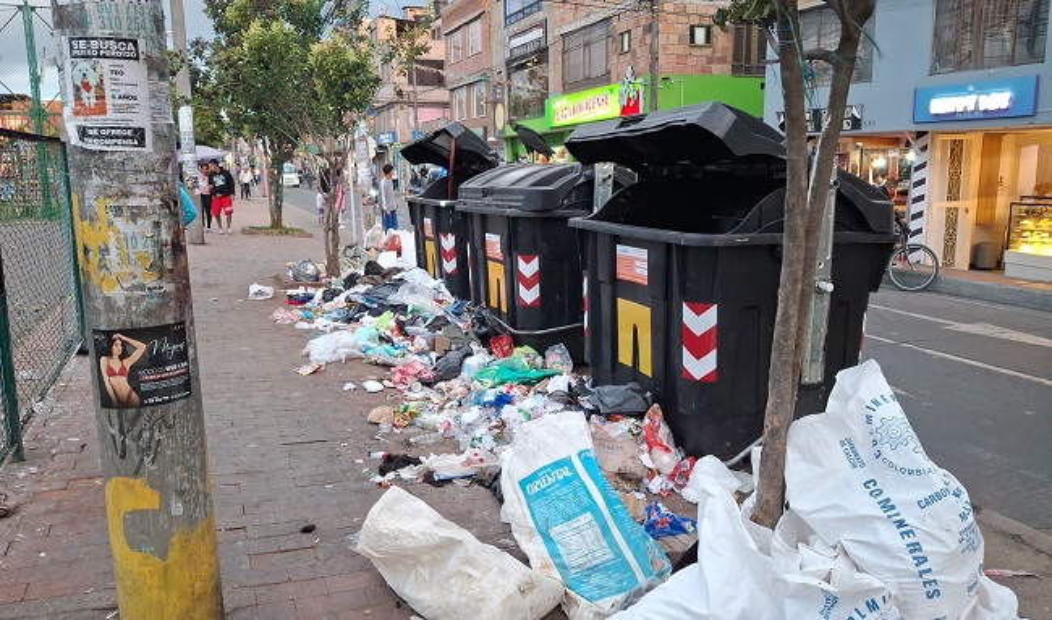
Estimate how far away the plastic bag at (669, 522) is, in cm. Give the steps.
Edges: (646, 507), (696, 531)
Physical size ≈ 24.9 cm
Size in the image = √((696 − 646)² + (531 − 507)²) = 55 px
Focal length ≈ 830 px
Depth = focal length × physical size / size in the image = 830 × 24.9 / 55 = 375.8 cm
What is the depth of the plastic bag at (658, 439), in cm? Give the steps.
Edges: (649, 407), (670, 474)
Physical size ≈ 38.4 cm
Size in the image = √((670 − 649)² + (474 − 407)²) = 70 px
Depth = focal length × physical size / size in the image = 830 × 38.4 / 70 = 455.3 cm
